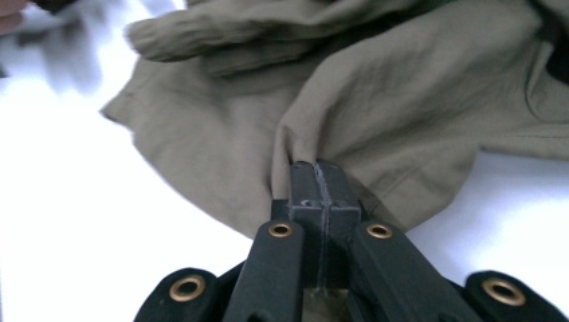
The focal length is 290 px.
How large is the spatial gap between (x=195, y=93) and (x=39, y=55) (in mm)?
191

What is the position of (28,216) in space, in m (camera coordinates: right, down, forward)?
(-0.161, 0.035, 0.182)

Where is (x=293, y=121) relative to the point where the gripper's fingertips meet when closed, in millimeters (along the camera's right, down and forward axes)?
(-5, -23, 8)

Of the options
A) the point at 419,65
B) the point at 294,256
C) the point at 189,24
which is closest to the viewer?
the point at 294,256

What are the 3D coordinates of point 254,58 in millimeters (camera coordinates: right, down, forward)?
(-17, -58, 164)

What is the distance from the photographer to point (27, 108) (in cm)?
23.2

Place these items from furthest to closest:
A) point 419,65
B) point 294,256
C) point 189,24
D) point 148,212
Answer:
point 148,212 → point 189,24 → point 419,65 → point 294,256

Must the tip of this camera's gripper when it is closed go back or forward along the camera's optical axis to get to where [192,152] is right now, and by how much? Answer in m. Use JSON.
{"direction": "forward", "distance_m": 0.050}

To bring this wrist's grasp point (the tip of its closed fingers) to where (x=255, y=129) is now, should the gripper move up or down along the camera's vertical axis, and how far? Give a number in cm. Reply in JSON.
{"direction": "up", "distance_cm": 2.4}

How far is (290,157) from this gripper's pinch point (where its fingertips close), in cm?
1.5

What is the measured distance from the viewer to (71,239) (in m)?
0.17

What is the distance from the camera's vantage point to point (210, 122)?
169 millimetres

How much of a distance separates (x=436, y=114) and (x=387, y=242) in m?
0.08

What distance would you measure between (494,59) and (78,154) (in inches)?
9.37

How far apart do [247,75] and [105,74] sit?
0.13m

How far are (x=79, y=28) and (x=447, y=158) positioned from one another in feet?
1.04

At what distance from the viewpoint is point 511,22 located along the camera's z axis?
0.11m

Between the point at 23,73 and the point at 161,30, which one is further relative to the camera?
the point at 23,73

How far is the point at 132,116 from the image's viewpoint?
7.49 inches

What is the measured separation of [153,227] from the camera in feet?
0.52

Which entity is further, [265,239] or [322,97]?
[322,97]

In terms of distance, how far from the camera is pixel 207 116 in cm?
17.1

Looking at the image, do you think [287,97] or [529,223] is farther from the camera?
[287,97]

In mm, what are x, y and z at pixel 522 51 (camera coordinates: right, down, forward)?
(97, -45, 118)

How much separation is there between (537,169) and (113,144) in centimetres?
22.8

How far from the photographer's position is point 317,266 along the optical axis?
0.272ft

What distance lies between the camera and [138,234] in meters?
0.16
